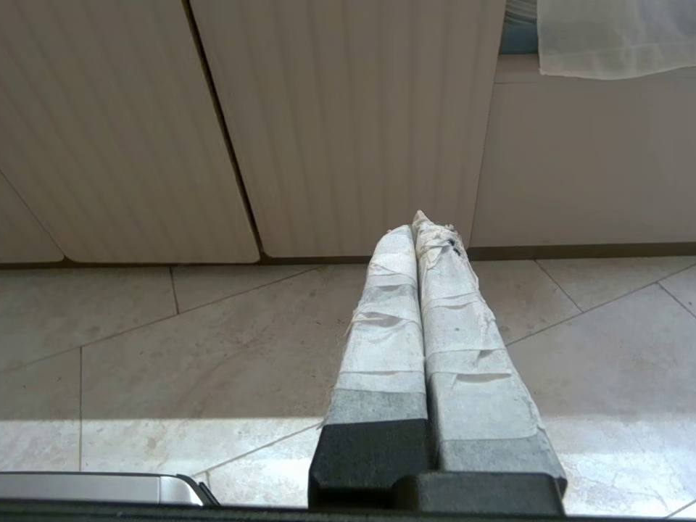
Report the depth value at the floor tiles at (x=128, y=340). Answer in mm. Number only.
909

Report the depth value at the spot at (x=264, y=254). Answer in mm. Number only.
1007

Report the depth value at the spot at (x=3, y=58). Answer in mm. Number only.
682

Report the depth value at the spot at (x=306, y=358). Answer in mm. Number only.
841

